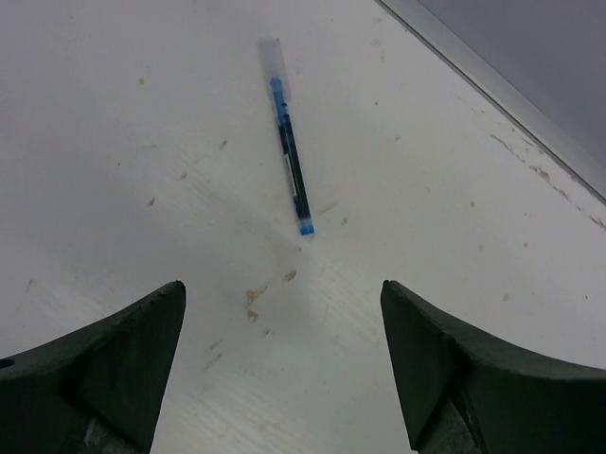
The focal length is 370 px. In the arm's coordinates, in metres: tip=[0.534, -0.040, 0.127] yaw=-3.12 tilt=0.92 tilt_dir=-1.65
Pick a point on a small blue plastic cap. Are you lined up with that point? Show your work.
Small blue plastic cap: at (306, 226)
Where the gripper would land if lowered vertically: (273, 276)
Gap right in the image ≈ 0.023 m
Gap up in the image ≈ 0.036 m
Image right, in the arm's axes = (cos(yaw), sin(yaw)) = (cos(-3.12), sin(-3.12)) = (-1.000, -0.022)
Image up, in the arm's axes = (-sin(yaw), cos(yaw)) = (0.022, -1.000)
Move = gap right × image right + gap up × image up = 0.023 × (-1.000, -0.022) + 0.036 × (0.022, -1.000) = (-0.022, -0.037) m
Target = tip + move = (0.534, -0.040) + (-0.022, -0.037) = (0.512, -0.077) m
Distance to move = √((-0.022)² + (-0.037)²) = 0.043 m
Lined up (within 0.02 m)? 0.043 ≥ 0.02, so no
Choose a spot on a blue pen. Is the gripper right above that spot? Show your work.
Blue pen: at (272, 57)
Where the gripper would land if lowered vertically: (273, 276)
Gap right in the image ≈ -0.002 m
Gap up in the image ≈ 0.158 m
Image right, in the arm's axes = (cos(yaw), sin(yaw)) = (cos(-3.12), sin(-3.12)) = (-1.000, -0.022)
Image up, in the arm's axes = (-sin(yaw), cos(yaw)) = (0.022, -1.000)
Move = gap right × image right + gap up × image up = -0.002 × (-1.000, -0.022) + 0.158 × (0.022, -1.000) = (0.005, -0.158) m
Target = tip + move = (0.534, -0.040) + (0.005, -0.158) = (0.539, -0.198) m
Distance to move = √(0.005² + (-0.158)²) = 0.158 m
Lined up (within 0.02 m)? 0.158 ≥ 0.02, so no
